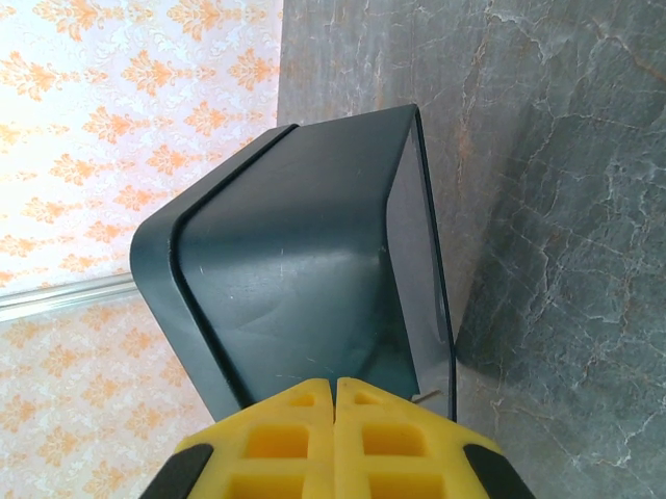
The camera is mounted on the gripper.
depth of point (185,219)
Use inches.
Approx. 4.7 in
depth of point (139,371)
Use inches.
Approx. 28.0 in
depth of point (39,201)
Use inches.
Approx. 22.9 in
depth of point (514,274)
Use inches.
Approx. 7.9 in
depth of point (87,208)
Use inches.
Approx. 24.6 in
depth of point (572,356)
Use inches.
Approx. 7.0 in
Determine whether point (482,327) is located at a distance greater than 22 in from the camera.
Nope
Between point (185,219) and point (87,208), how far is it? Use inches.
Approx. 24.1 in
